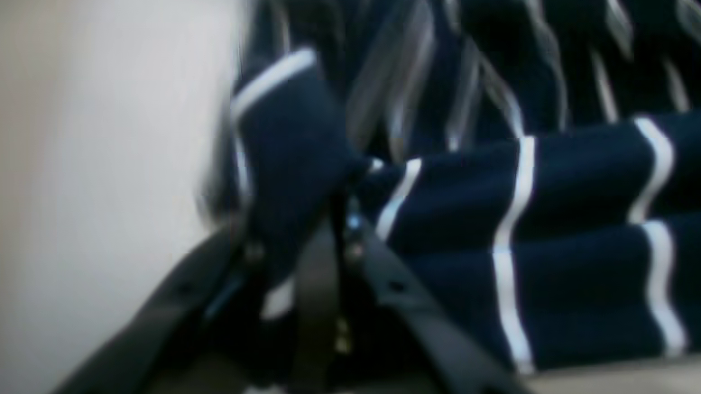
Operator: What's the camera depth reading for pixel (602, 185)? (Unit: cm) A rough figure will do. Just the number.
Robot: 21
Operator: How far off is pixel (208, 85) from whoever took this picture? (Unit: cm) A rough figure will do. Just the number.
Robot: 25
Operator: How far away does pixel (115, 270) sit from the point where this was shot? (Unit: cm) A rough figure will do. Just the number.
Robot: 24
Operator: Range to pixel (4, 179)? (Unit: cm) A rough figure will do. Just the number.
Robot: 26
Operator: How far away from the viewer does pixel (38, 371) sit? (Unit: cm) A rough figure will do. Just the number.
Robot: 24
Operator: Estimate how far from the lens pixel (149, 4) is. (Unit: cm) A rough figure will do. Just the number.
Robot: 26
